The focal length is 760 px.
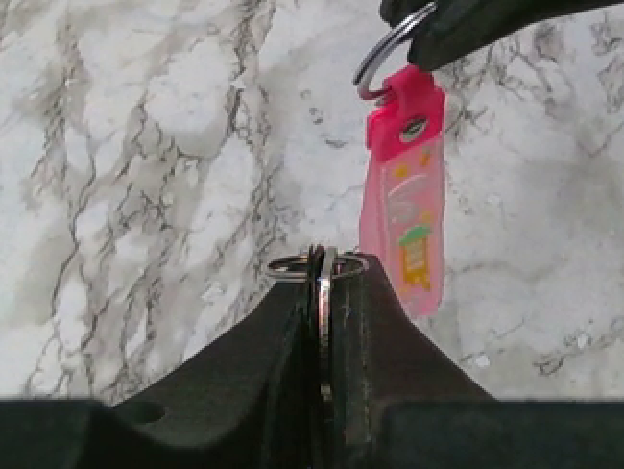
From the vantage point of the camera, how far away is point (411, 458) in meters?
0.032

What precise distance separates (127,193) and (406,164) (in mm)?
229

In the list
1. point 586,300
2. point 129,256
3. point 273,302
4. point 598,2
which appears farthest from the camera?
point 129,256

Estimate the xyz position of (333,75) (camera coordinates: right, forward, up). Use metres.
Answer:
(0.012, 0.405, 0.086)

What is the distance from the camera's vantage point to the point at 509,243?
0.351 metres

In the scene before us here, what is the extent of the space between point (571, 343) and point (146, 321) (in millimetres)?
187

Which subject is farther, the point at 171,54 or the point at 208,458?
the point at 171,54

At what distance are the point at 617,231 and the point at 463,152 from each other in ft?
0.276

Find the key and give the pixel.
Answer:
[323,360]

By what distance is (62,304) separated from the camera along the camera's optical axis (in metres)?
0.347

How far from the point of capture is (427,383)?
0.083 meters

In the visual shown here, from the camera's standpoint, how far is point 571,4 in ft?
0.472

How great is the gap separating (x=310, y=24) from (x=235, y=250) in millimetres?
149

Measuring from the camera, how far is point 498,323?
0.332 metres

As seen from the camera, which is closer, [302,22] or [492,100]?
[492,100]

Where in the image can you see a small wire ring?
(319, 266)

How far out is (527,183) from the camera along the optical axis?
0.367 meters

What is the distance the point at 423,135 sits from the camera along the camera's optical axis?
0.167 m

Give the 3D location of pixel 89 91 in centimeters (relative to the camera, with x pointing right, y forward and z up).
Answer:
(-11.9, 40.7, 7.7)
